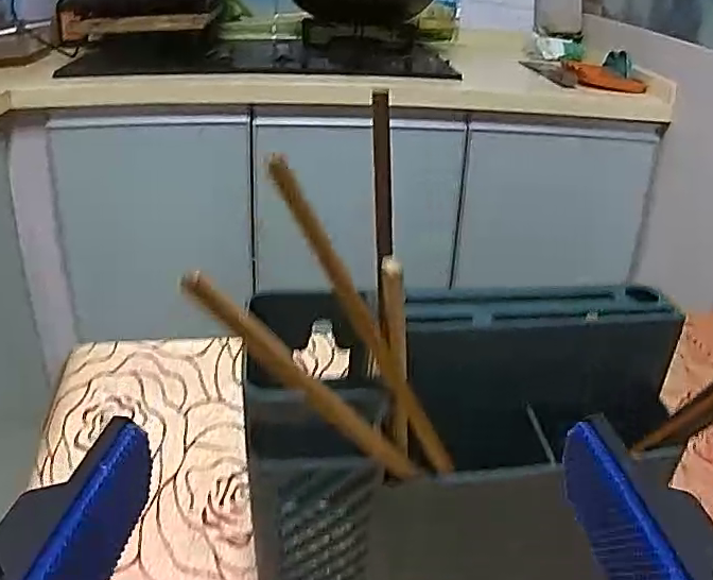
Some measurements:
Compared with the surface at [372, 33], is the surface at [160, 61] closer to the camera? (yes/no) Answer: yes
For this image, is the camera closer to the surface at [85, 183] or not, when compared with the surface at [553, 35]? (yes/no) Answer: yes
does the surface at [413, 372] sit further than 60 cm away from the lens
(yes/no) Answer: no
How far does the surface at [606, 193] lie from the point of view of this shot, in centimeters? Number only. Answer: 115.5
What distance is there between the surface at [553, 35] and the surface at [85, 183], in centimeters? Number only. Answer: 111.1
